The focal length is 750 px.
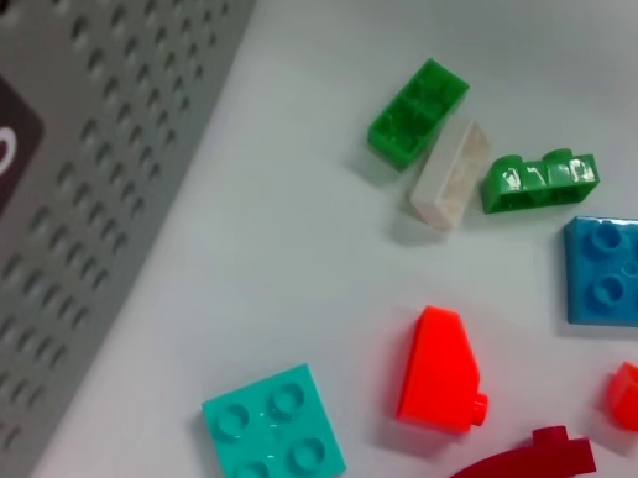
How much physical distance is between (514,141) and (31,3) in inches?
6.45

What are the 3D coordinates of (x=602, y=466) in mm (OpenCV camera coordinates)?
(81, 65, 212)

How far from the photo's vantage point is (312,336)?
0.223 meters

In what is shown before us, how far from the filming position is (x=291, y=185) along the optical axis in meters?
0.239

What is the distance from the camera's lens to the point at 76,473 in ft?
0.688

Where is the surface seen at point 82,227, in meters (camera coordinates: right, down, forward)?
(-0.051, -0.002, 0.166)

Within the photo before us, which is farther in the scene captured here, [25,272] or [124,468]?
[124,468]

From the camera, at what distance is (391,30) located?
258 mm

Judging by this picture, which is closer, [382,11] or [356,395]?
[356,395]

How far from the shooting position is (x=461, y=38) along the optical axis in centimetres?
25.7

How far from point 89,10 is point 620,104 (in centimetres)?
17.8

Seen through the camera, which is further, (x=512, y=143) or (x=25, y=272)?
(x=512, y=143)

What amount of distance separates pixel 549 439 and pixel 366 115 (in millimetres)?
115

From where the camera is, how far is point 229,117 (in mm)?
246

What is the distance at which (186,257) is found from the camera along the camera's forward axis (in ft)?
0.756

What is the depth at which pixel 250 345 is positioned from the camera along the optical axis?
0.222m

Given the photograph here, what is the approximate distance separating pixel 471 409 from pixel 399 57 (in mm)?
119

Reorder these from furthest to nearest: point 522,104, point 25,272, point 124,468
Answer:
point 522,104 > point 124,468 > point 25,272

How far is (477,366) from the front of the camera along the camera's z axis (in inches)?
8.69

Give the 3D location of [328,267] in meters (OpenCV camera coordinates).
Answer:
(0.003, 0.009, 0.230)

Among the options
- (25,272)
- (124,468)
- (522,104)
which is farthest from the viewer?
(522,104)

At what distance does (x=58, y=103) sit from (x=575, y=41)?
7.20 inches

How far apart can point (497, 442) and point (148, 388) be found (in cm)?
10.1
